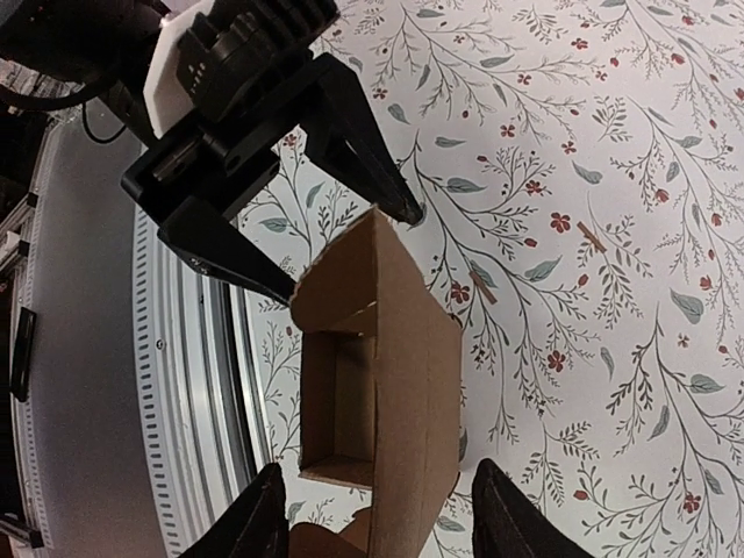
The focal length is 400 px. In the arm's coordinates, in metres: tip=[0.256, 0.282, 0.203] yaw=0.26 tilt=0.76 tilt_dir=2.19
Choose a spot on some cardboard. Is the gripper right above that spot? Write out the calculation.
Cardboard: pixel (347, 388)
Where the gripper would land: (464, 415)
Gap right in the picture: about -0.085 m
Gap up in the picture: about 0.023 m
Picture right, in the arm's axes = (cos(yaw), sin(yaw)) = (cos(0.26), sin(0.26)) = (0.966, 0.257)
Picture up, in the arm's axes = (-sin(yaw), cos(yaw)) = (-0.257, 0.966)
Move = gap right * picture right + gap up * picture up = -0.085 * (0.966, 0.257) + 0.023 * (-0.257, 0.966) = (-0.088, 0.000) m
New position = tip + move = (0.256, 0.282) + (-0.088, 0.000) = (0.168, 0.282) m
Distance to move = sqrt((-0.088)^2 + 0.000^2) = 0.088 m
Lined up (within 0.02 m)? 0.088 >= 0.02, so no
